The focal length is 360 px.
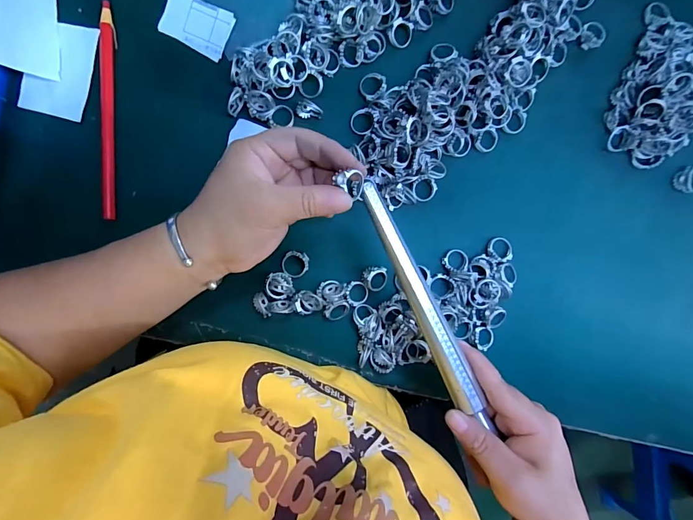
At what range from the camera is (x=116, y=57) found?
0.282 metres

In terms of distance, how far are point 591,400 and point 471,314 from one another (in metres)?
0.162

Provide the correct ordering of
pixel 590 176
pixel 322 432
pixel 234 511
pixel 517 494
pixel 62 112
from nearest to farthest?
pixel 234 511 → pixel 322 432 → pixel 517 494 → pixel 62 112 → pixel 590 176

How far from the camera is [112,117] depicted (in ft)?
0.935

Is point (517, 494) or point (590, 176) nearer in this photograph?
point (517, 494)

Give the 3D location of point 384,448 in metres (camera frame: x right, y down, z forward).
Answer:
(0.023, 0.117, 0.228)

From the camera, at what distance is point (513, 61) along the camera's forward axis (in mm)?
304

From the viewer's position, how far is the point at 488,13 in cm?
32.7

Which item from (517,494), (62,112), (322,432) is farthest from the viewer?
(62,112)

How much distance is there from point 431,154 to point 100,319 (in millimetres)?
281

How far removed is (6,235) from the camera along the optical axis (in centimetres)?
29.1

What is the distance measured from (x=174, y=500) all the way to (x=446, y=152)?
30.8 cm

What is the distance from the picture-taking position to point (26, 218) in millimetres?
293

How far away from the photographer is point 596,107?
0.354 metres

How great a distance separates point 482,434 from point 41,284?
31.0 cm

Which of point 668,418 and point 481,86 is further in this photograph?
point 668,418

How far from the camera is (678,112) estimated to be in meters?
0.335

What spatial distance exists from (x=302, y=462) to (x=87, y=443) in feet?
0.328

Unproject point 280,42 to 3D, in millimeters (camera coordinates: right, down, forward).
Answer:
(-53, -173, 288)

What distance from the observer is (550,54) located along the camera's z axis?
33.1cm

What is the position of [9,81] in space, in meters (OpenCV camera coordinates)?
(-0.261, -0.138, 0.268)

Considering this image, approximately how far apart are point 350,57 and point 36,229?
30.6 centimetres

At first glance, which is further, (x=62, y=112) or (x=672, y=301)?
(x=672, y=301)
